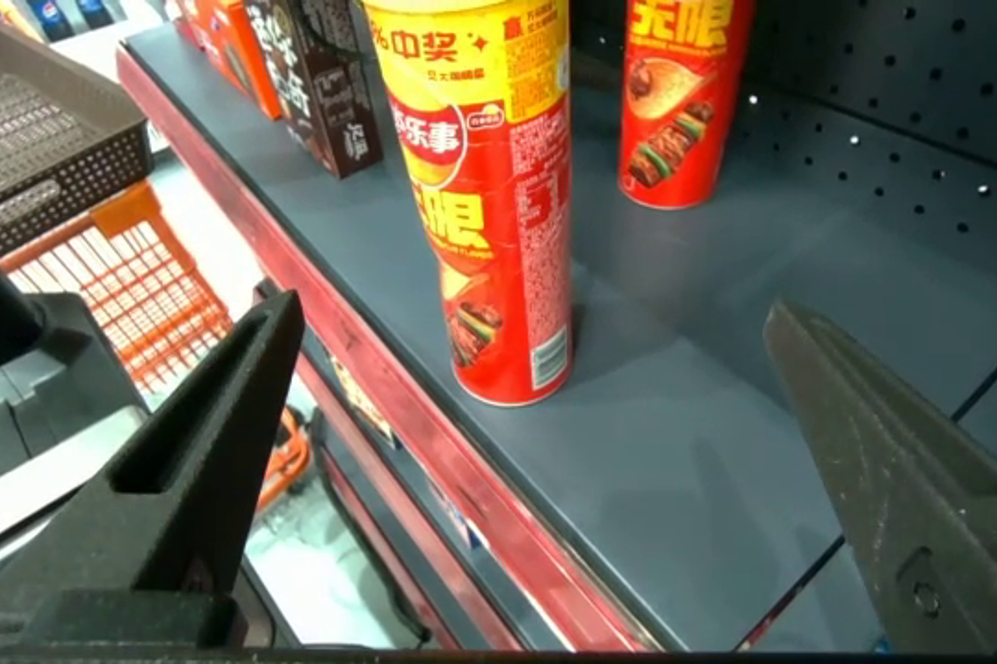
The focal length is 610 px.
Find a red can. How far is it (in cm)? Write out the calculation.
Location: (685, 34)
Opposite edges: (624, 98), (733, 106)
Apparent size = sqrt((733 - 624)**2 + (106 - 98)**2) = 109 px
True size ~ 6.8 cm
Depth = focal length * true size / apparent size = 610 * 6.8 / 109 = 38.1 cm
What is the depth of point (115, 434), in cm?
46.8
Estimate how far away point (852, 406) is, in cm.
9.3
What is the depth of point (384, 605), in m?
1.091
